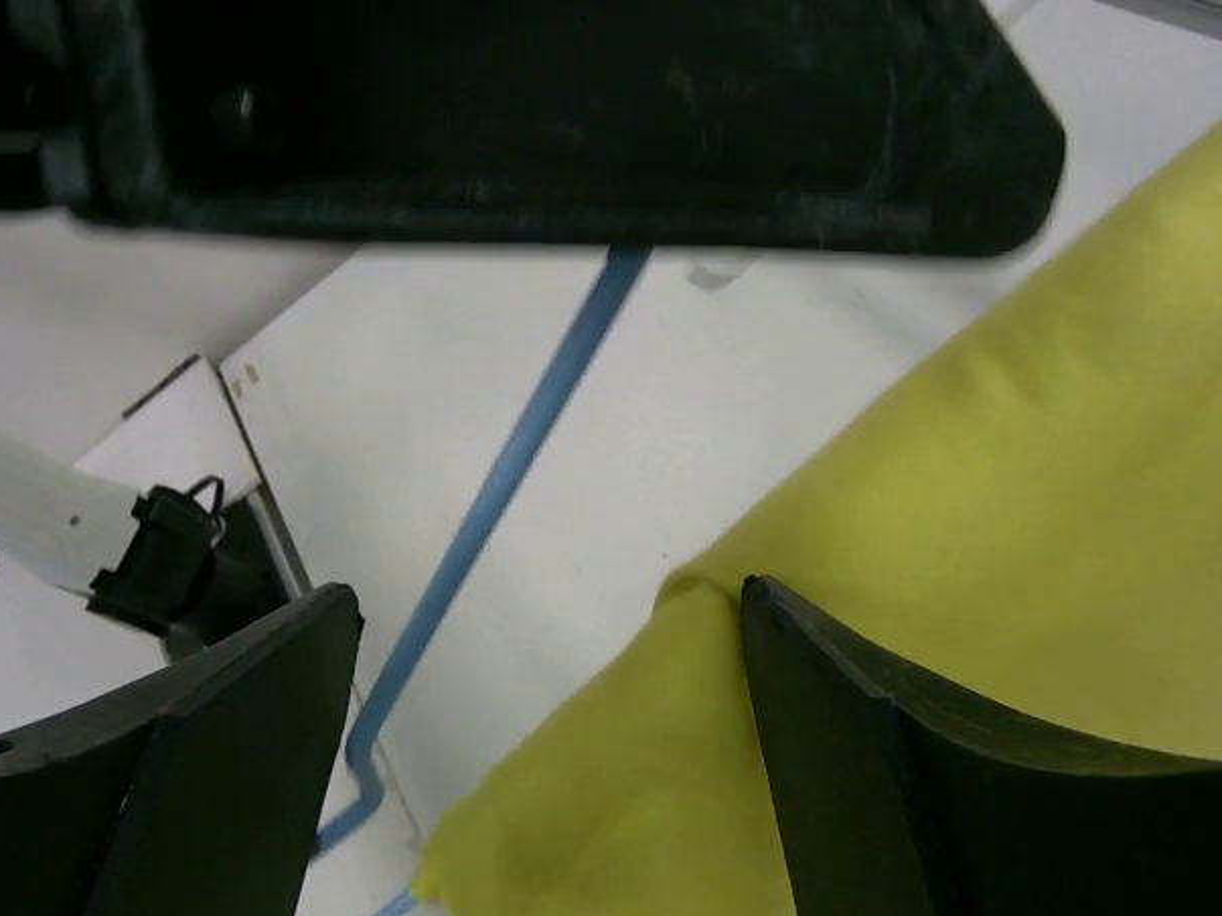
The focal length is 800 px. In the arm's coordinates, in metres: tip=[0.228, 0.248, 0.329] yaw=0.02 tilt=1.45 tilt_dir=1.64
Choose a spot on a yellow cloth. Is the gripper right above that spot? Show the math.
Yellow cloth: pixel (1012, 521)
Going straight down, the gripper lands at: (549, 595)
Error right in the picture ≈ 0.083 m
Error up in the picture ≈ 0.010 m
Picture right, in the arm's axes = (cos(yaw), sin(yaw)) = (cos(0.02), sin(0.02)) = (1.000, 0.020)
Picture up, in the arm's axes = (-sin(yaw), cos(yaw)) = (-0.020, 1.000)
Move = error right × picture right + error up × picture up = 0.083 × (1.000, 0.020) + 0.010 × (-0.020, 1.000) = (0.083, 0.012) m
Target = tip + move = (0.228, 0.248) + (0.083, 0.012) = (0.311, 0.260) m
Distance to move = √(0.083² + 0.012²) = 0.084 m
Lined up (within 0.02 m)? 0.084 ≥ 0.02, so no
